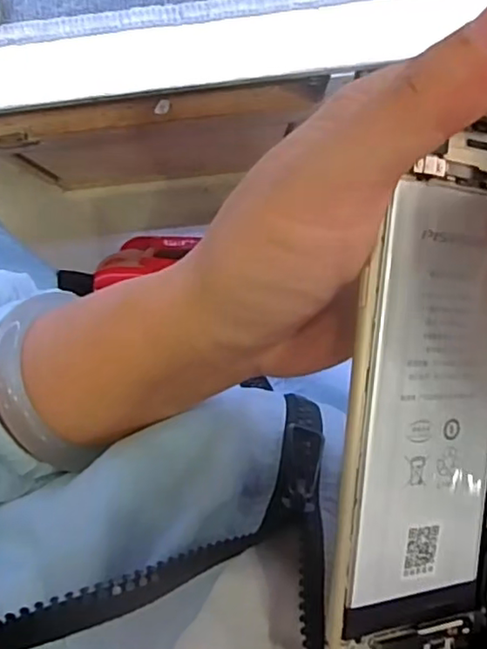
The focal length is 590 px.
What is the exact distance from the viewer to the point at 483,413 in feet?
0.57

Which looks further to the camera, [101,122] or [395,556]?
[101,122]

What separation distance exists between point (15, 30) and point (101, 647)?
395 mm

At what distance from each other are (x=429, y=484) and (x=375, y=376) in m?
0.04

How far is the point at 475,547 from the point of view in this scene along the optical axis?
0.18 m

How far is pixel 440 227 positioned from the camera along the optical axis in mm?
156

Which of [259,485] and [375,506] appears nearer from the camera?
[375,506]

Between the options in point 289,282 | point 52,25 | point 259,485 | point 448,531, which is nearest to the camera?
point 289,282

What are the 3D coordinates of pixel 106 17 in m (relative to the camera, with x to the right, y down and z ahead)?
(-0.092, -0.207, 0.394)

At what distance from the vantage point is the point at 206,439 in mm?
204

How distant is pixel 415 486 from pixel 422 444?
0.01 m

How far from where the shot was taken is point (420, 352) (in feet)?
0.52

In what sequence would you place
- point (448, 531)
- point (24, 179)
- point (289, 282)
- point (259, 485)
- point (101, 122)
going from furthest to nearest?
point (24, 179) > point (101, 122) > point (259, 485) > point (448, 531) > point (289, 282)

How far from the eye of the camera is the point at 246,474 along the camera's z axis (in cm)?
20.6

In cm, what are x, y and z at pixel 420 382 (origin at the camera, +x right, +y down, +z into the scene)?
(4.6, 1.5, 16.0)

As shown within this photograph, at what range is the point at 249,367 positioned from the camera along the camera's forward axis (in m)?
0.18

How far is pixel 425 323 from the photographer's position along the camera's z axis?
0.518 ft

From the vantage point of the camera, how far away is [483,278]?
0.544ft

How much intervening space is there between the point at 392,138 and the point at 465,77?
0.02 m

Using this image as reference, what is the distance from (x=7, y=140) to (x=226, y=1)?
217 millimetres

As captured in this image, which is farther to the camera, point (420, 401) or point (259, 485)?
point (259, 485)

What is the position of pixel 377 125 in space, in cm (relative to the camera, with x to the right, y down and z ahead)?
(2.8, -4.1, 12.5)
